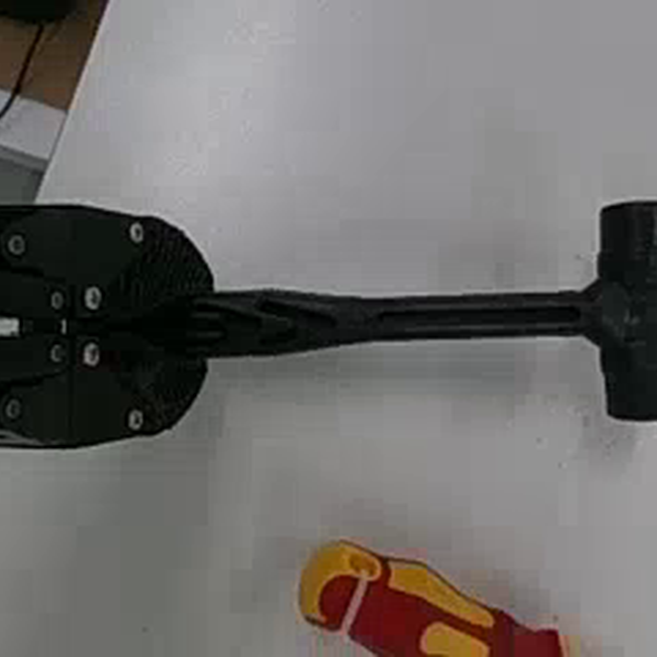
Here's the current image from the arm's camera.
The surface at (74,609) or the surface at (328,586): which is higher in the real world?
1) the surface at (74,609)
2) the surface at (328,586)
2)
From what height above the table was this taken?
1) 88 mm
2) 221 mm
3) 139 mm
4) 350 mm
2)
